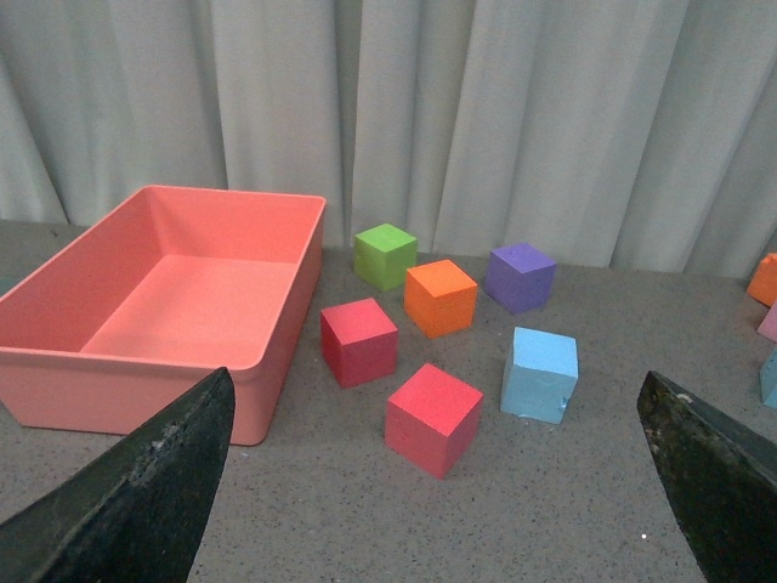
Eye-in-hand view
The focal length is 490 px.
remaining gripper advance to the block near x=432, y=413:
8.4 in
